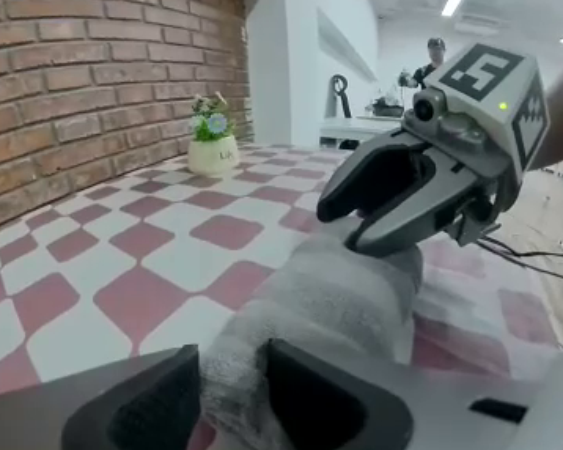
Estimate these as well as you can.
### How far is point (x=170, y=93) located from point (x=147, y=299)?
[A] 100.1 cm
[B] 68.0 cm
B

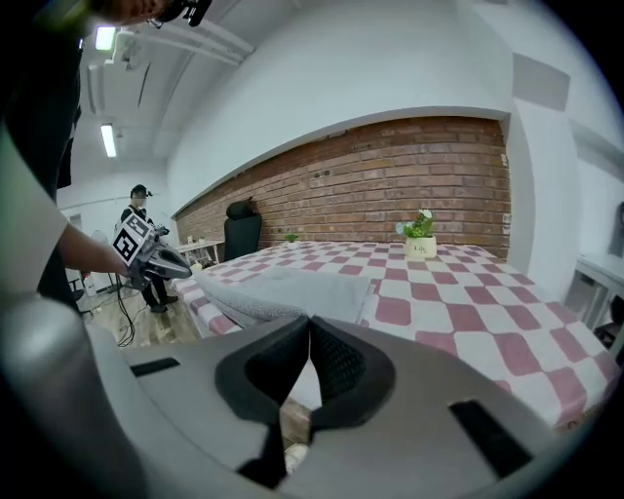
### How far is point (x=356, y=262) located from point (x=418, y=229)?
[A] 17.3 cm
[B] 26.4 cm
B

